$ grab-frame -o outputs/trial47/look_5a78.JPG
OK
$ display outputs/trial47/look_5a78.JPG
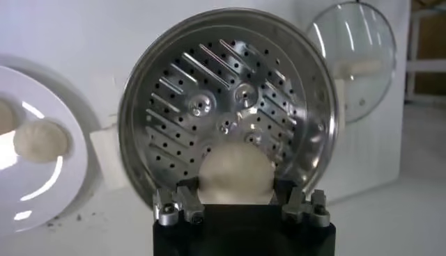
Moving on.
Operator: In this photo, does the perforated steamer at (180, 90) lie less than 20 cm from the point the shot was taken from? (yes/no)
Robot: no
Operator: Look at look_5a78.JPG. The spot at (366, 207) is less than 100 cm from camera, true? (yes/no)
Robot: yes
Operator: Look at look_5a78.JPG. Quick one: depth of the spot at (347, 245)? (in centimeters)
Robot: 50.0
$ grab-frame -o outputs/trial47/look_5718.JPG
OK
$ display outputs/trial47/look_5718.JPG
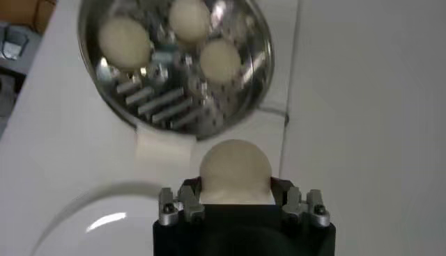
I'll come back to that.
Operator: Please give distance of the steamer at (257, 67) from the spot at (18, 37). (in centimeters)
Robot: 103.5
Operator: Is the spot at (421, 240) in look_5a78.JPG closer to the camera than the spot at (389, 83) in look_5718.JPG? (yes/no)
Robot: yes
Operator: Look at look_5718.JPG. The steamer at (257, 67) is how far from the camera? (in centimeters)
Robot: 39.3
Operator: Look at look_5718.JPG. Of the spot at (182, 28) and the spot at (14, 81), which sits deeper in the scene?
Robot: spot at (14, 81)
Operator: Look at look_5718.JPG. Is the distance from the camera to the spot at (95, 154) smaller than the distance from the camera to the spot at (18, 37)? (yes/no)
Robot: yes
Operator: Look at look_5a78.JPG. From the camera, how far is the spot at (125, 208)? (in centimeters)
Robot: 50.5
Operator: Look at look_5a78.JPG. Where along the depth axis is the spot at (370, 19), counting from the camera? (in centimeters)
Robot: 55.0
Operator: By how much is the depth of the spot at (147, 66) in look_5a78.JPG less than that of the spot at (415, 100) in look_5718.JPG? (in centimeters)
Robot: 56.2
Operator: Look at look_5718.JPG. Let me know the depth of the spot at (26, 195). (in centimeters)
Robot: 41.8
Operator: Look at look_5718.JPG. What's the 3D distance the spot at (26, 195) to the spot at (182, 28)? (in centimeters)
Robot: 41.4
